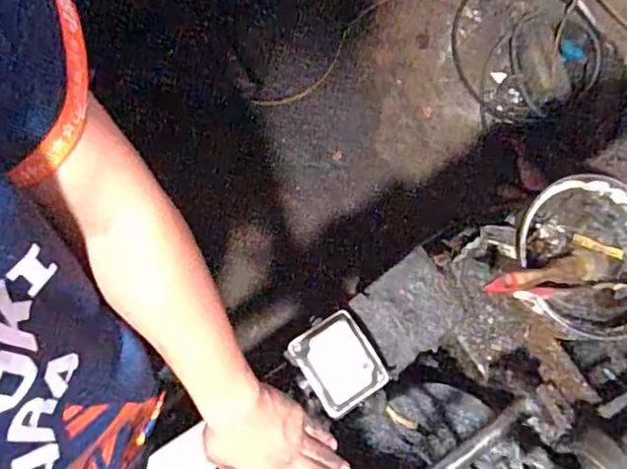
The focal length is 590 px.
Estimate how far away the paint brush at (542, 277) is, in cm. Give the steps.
Edges: (486, 292), (605, 256)
Real size across the line of sight ≈ 12.9 cm
Apparent size = √((605 - 486)² + (292 - 256)²) = 124 px
Distance = focal length · real size / apparent size = 590 · 12.9 / 124 = 61.4 cm
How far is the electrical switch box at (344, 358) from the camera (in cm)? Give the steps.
Edges: (310, 328), (362, 402)
Real size across the line of sight ≈ 9.2 cm
Apparent size = √((362 - 310)² + (402 - 328)²) = 90 px
Distance = focal length · real size / apparent size = 590 · 9.2 / 90 = 60.3 cm
